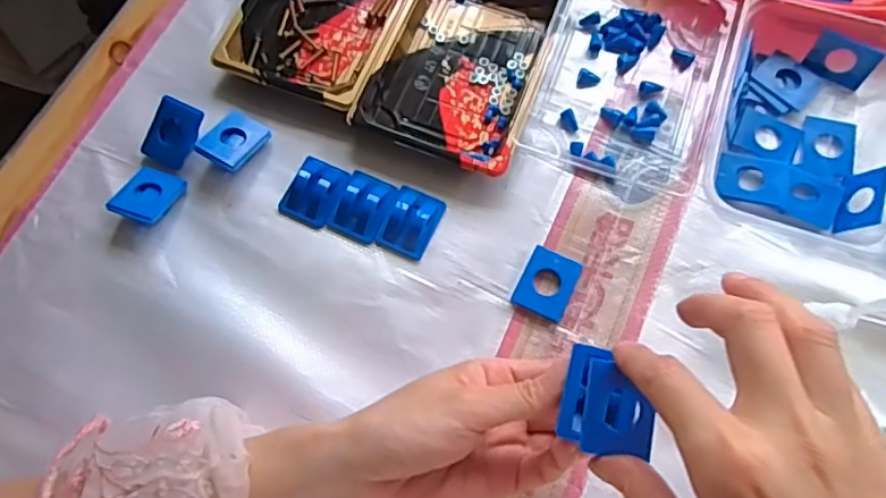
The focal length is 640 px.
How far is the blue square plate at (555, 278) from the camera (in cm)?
40.3
